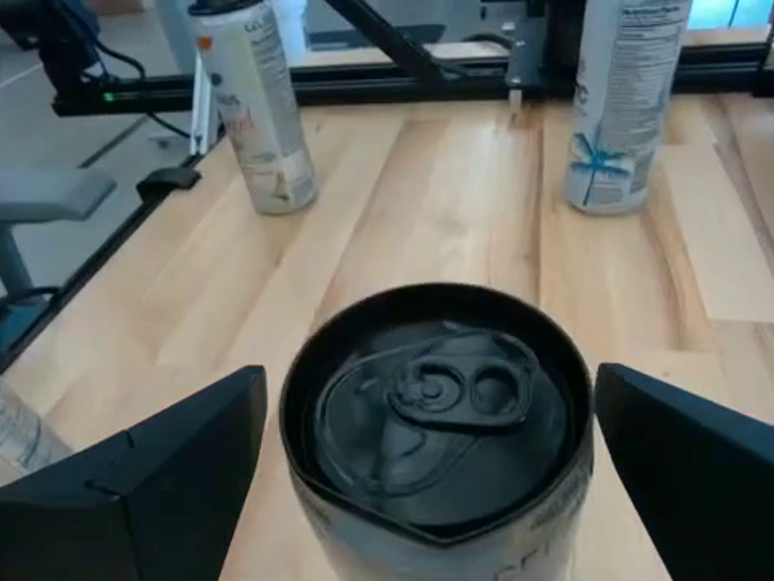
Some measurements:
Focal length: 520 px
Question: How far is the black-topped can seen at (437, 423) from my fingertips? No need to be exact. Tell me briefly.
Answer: 2 centimetres, roughly.

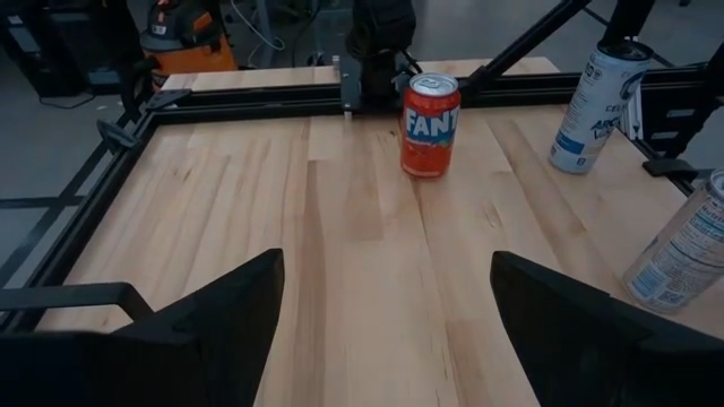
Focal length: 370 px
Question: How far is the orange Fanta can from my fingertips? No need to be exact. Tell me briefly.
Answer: 33 centimetres, roughly.

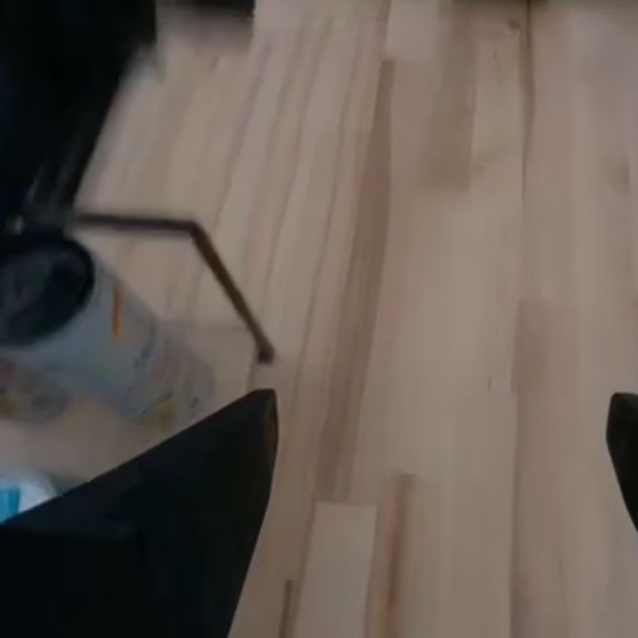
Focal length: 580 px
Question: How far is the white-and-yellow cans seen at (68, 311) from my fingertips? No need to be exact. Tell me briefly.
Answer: 20 centimetres, roughly.

